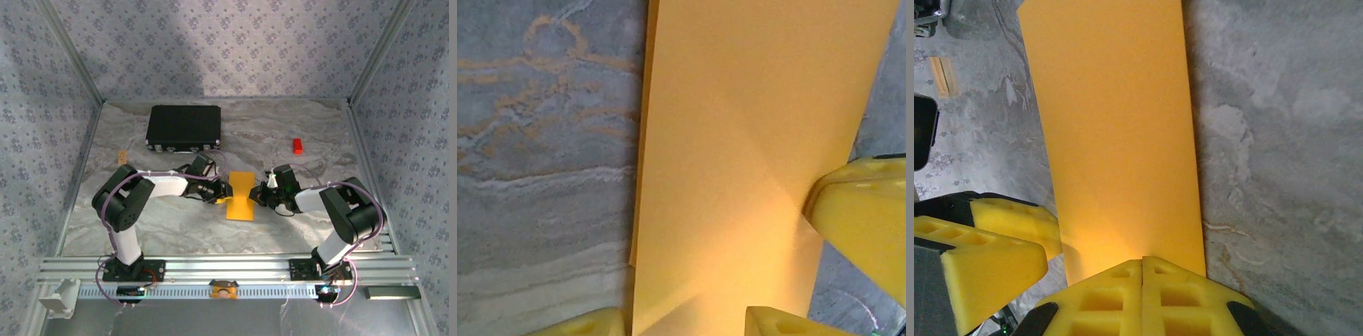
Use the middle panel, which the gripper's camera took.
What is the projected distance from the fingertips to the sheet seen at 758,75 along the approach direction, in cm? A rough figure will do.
That'd be 3 cm.

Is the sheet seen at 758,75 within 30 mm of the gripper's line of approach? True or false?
false

